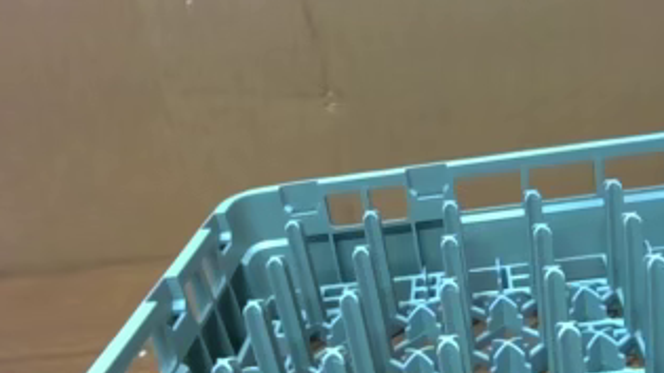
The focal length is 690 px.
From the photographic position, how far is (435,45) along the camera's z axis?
1.881ft

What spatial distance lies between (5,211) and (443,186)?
0.471 m

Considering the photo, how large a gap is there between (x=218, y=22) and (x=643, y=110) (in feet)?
1.204

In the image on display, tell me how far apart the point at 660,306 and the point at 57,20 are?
1.789 ft

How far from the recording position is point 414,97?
593 millimetres

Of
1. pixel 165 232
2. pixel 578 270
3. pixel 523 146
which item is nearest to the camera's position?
pixel 578 270

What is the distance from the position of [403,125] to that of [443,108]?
38 mm

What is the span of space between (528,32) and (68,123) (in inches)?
16.75

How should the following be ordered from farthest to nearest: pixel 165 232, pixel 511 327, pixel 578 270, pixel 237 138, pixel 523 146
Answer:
pixel 165 232 → pixel 237 138 → pixel 523 146 → pixel 578 270 → pixel 511 327

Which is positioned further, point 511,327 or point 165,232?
point 165,232

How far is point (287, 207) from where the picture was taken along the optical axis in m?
0.508

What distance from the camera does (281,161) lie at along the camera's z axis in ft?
2.101

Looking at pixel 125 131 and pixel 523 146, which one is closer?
pixel 523 146

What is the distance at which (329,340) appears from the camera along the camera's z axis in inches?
18.38

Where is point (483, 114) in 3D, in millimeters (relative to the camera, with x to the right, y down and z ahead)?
(132, -61, 585)

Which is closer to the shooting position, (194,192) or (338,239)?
(338,239)

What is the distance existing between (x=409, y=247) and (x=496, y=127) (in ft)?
0.506

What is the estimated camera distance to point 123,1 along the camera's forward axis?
2.034ft

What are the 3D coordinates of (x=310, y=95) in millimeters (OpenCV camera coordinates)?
(-16, -78, 612)

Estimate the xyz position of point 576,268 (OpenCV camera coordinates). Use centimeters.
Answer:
(17.7, 5.9, 47.5)

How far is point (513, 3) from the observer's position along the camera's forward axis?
0.548m

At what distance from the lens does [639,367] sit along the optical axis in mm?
388

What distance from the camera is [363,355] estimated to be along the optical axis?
0.380 metres
